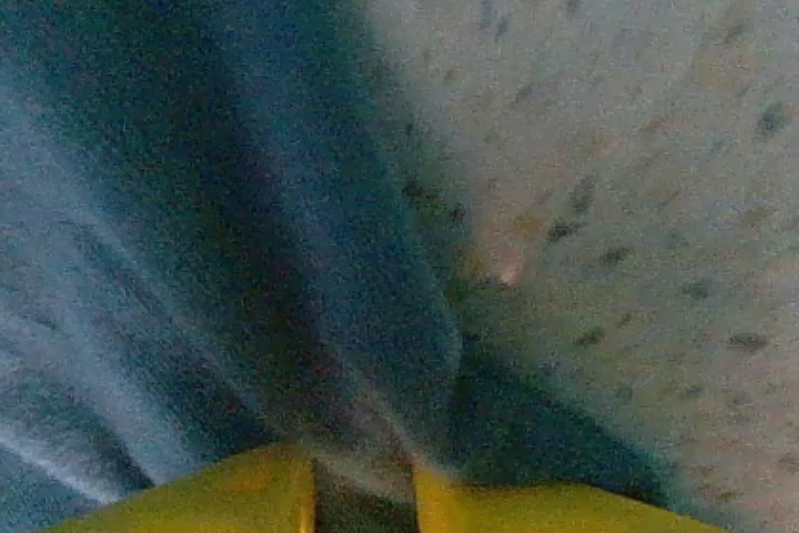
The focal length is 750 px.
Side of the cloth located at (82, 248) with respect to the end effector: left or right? Left.
